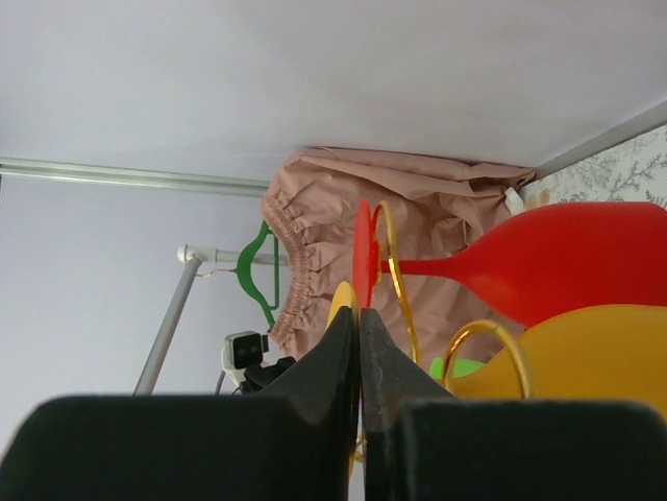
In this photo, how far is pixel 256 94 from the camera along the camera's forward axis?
528 mm

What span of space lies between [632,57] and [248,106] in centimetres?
41.4

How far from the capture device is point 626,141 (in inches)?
19.94

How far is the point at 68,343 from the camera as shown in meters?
0.895

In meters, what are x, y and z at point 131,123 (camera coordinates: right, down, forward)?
(-0.282, -0.178, 0.651)

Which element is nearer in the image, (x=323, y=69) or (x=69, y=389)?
(x=323, y=69)

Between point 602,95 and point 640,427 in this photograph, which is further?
point 602,95

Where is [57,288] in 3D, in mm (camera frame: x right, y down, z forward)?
(-531, 74, 899)

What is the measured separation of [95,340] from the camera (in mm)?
900

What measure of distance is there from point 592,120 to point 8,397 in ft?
3.559

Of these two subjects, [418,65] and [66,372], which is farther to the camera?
[66,372]

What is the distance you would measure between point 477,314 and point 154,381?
0.539 metres

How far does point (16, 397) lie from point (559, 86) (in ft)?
3.410

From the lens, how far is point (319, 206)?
0.706m

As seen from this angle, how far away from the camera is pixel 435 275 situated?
25.1 cm

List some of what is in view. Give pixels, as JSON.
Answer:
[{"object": "red glass", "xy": [573, 262]}]

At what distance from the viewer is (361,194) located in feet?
2.332

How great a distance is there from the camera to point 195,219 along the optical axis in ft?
3.057
